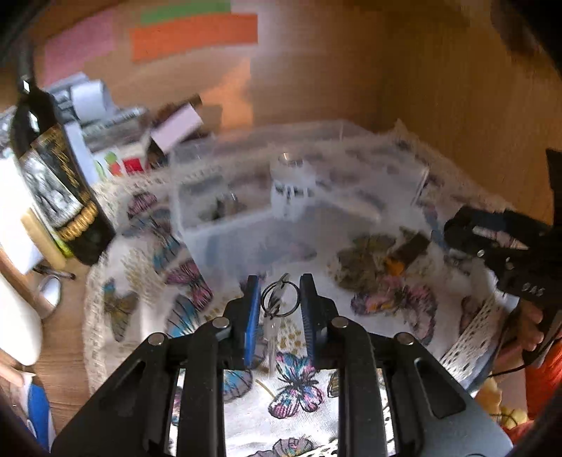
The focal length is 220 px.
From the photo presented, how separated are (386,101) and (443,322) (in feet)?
1.574

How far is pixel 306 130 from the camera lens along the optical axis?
0.278m

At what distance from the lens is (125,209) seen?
0.230 m

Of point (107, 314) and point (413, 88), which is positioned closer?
point (107, 314)

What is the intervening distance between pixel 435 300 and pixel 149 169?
1.189 feet

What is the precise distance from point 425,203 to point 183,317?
0.333 meters

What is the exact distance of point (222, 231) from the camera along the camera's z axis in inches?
5.03

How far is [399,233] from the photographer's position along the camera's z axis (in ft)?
0.727

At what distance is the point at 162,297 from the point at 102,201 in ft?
0.538

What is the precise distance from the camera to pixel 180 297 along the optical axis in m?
0.161

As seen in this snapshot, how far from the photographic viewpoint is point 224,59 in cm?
26.2

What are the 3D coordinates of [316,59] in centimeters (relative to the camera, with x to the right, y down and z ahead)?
(6.7, -31.9, 31.5)

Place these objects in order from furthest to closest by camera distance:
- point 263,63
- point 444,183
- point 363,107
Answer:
point 363,107, point 444,183, point 263,63

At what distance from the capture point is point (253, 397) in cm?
11.0

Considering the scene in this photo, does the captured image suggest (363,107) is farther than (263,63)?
Yes

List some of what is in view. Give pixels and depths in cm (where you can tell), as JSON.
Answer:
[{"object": "key ring", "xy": [280, 297]}, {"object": "white cloth", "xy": [369, 309], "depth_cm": 16.0}, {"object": "pale metal key", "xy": [271, 337], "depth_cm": 14.4}]

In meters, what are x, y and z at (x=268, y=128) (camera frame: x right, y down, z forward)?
(-0.016, -0.126, 0.256)

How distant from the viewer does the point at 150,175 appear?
23.6cm
